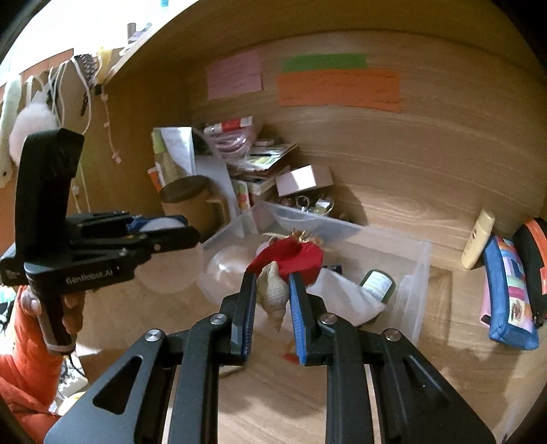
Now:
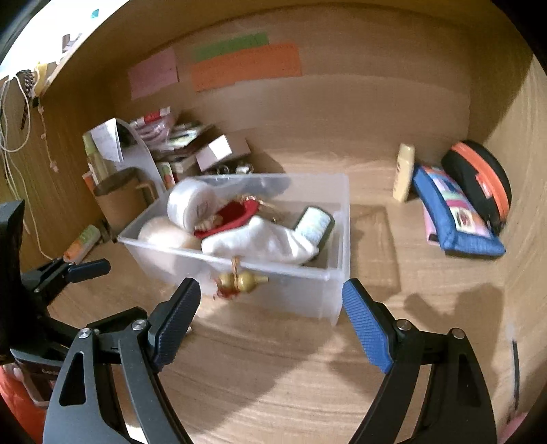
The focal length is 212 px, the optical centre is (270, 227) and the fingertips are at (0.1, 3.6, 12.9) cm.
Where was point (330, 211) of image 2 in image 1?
[393, 276]
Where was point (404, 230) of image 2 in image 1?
[463, 303]
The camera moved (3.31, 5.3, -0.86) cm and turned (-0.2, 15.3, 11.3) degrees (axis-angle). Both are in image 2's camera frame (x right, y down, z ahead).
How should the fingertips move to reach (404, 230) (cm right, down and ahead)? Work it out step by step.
In image 1: (463, 303)
Lens distortion: too large to triangulate
Depth by eye ≈ 26.7 cm
Right of the camera ≈ 19.8 cm
Down from the camera ≈ 0.4 cm
Offset = (right, down, depth) − fingertips = (19.8, 0.4, 26.7) − (0.1, 3.6, 12.9) = (19.7, -3.2, 13.8) cm
Would the fingertips close on that exact spot? no
